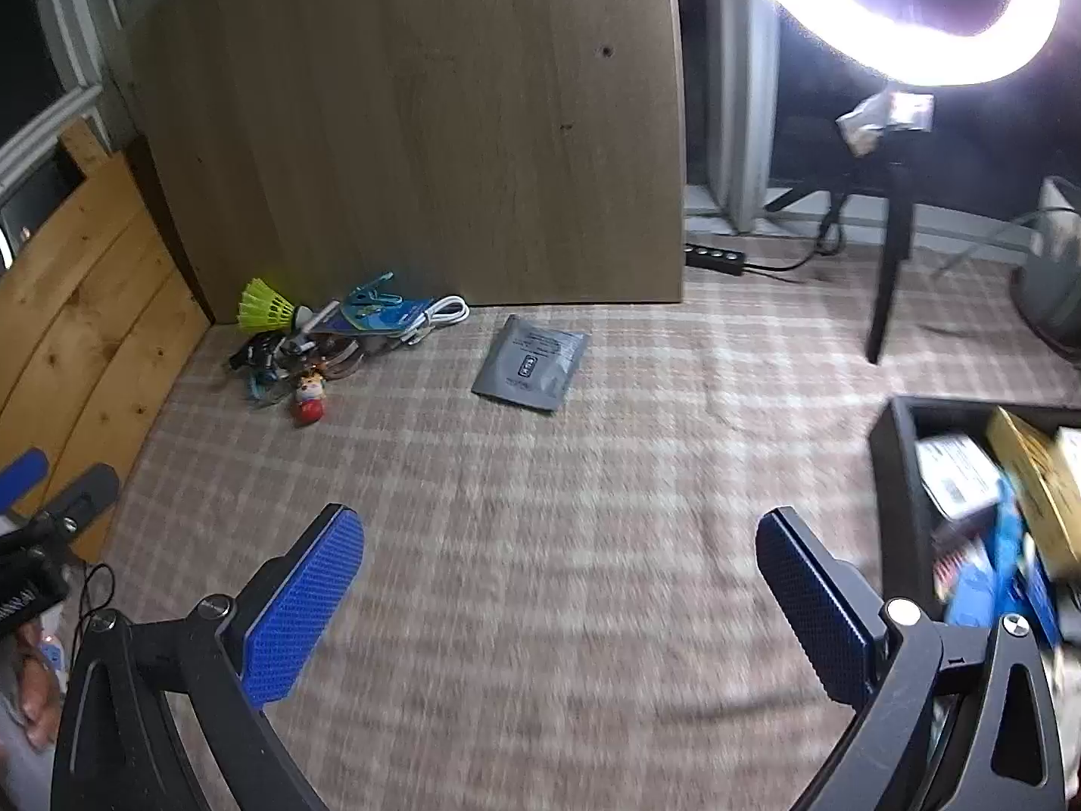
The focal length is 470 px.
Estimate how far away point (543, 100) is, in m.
0.30
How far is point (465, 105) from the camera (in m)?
0.30
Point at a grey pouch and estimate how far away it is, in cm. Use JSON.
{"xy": [528, 365], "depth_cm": 36.1}
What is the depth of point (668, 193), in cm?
32.9
